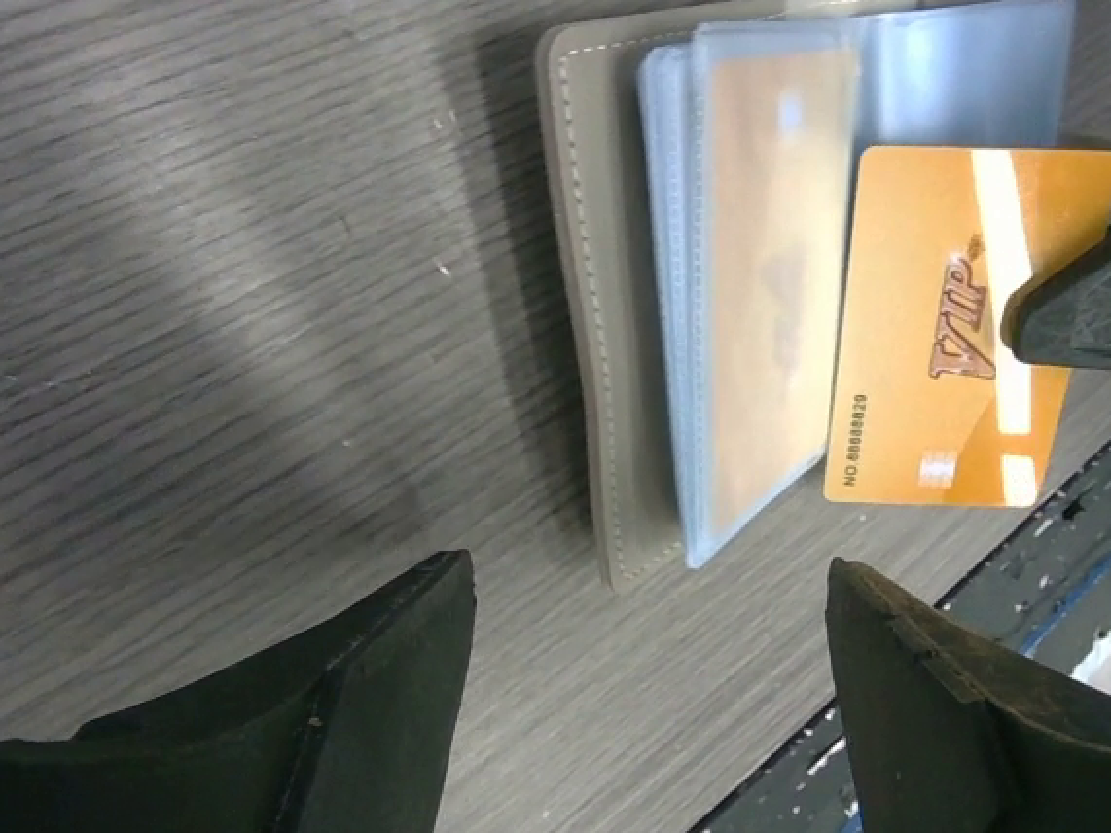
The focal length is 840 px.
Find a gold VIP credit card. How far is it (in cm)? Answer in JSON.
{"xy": [979, 218], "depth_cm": 17.7}
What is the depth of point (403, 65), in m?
0.125
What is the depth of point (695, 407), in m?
0.153
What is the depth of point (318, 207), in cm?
12.4
